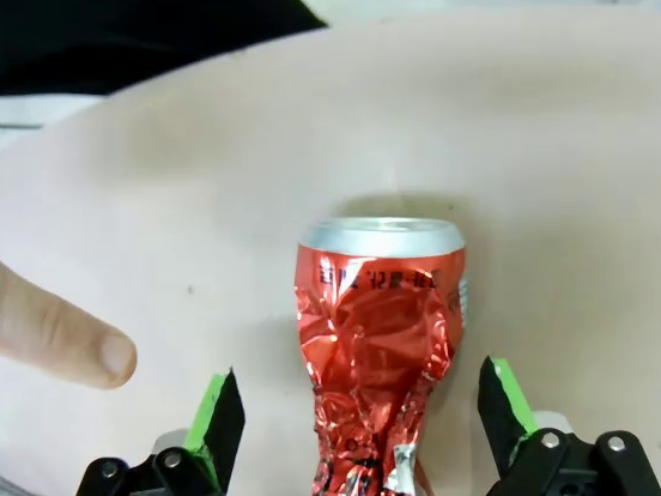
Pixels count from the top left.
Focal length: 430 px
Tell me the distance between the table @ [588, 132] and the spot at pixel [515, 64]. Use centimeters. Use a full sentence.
Taking depth into account, the table @ [588, 132] and the spot at pixel [515, 64] are 4 cm apart.
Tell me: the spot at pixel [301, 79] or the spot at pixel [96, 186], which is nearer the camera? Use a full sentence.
Of the spot at pixel [301, 79] and the spot at pixel [96, 186], the shallower in depth is the spot at pixel [301, 79].
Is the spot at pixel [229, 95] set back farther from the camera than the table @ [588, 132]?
Yep
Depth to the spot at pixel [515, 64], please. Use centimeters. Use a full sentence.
In this image, the depth of the spot at pixel [515, 64] is roughly 14 cm.
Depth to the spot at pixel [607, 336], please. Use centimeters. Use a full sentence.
From the viewpoint of this photo, the spot at pixel [607, 336] is 14 cm away.
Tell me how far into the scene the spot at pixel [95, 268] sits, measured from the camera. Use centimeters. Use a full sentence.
In camera coordinates, the spot at pixel [95, 268] has a depth of 20 cm.
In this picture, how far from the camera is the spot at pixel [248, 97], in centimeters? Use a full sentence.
Looking through the camera, the spot at pixel [248, 97] is about 16 cm away.
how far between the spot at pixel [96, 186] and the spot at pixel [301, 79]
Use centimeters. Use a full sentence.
The vector from the spot at pixel [96, 186] to the spot at pixel [301, 79] has a length of 11 cm.
